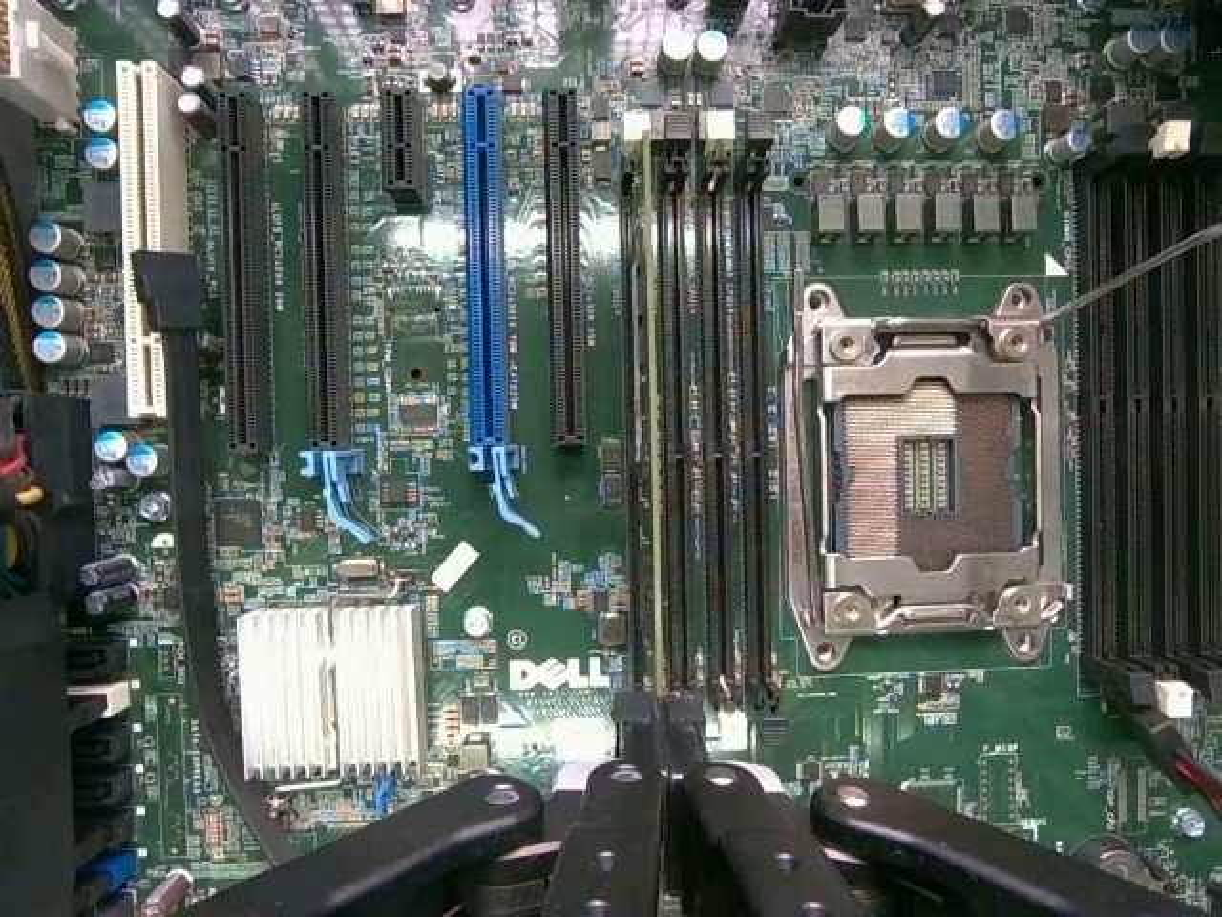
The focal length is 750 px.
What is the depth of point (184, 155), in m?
0.19
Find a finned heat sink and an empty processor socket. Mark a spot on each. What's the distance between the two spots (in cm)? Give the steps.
Finned heat sink: pixel (327, 690), depth: about 18.8 cm
Empty processor socket: pixel (927, 469), depth: about 20.2 cm
Gap in the image plane: about 16.6 cm
Depth gap = 20.2 - 18.8 = 1.4 cm
Total distance = sqrt(gap in the image plane^2 + depth gap^2) = sqrt(16.6^2 + 1.4^2) = 16.7 cm
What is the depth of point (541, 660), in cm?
20.0
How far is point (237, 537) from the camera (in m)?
0.20
